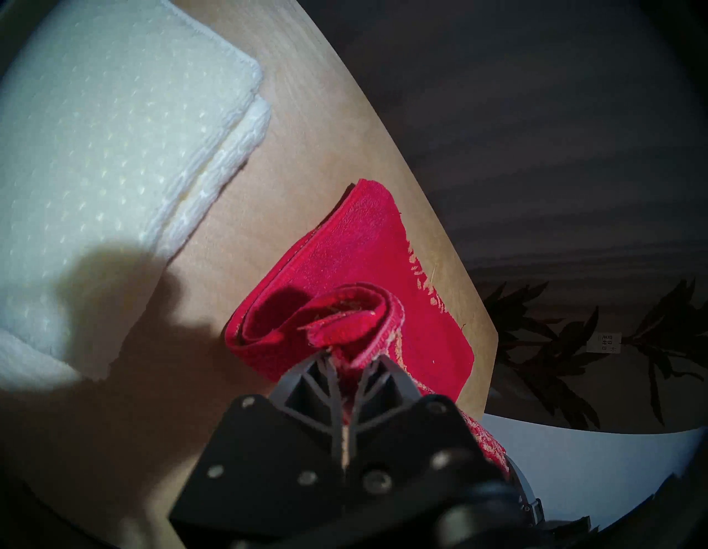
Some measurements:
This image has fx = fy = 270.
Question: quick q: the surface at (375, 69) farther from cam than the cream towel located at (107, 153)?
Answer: yes

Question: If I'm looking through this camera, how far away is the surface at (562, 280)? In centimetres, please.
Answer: Somewhere near 101.5 centimetres.

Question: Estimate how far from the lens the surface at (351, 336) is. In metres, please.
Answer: It's roughly 0.111 metres from the lens.

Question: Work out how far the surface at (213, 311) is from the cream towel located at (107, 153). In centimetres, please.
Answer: The distance is about 10.4 centimetres.

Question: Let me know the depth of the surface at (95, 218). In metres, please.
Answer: Depth: 0.080 metres.

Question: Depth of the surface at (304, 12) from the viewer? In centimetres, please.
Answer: About 21.7 centimetres from the camera.

